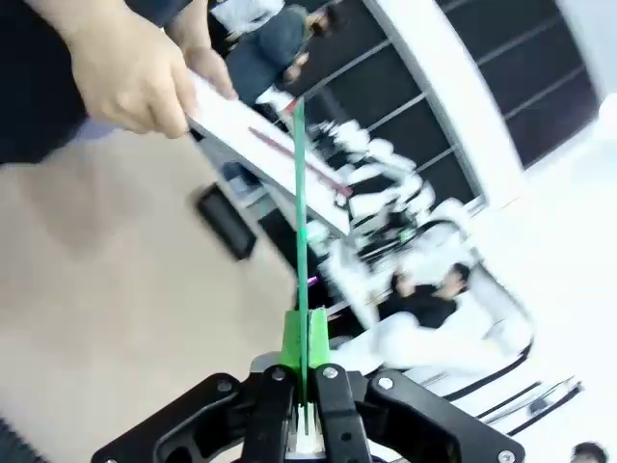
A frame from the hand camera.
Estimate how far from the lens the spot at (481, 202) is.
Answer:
470.3 centimetres
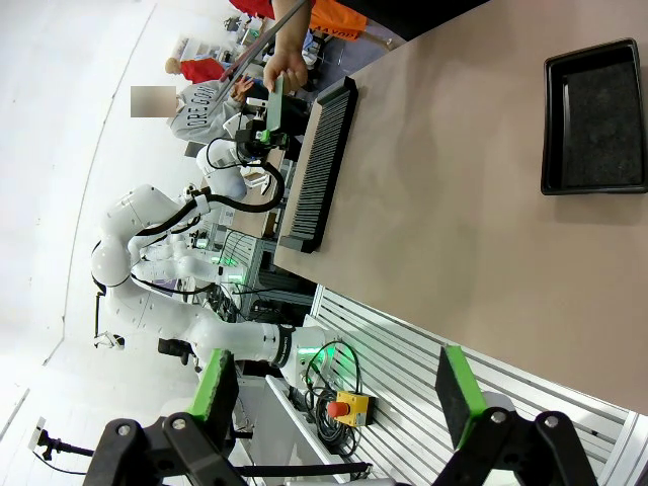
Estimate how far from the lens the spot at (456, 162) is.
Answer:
53.8 centimetres
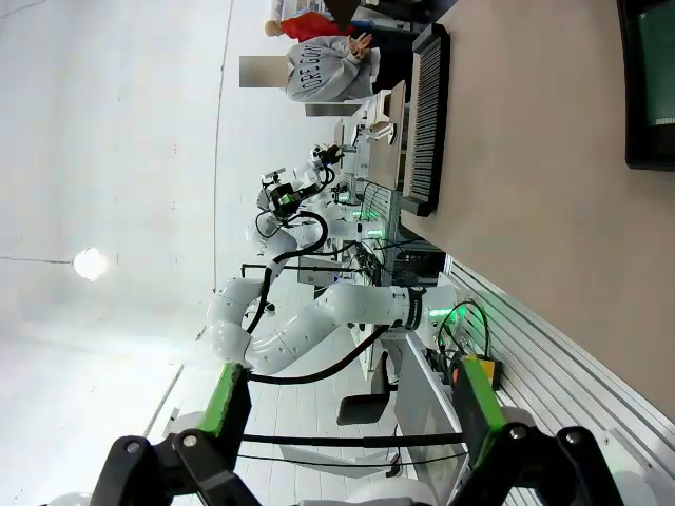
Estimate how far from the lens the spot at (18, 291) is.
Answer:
412.7 centimetres
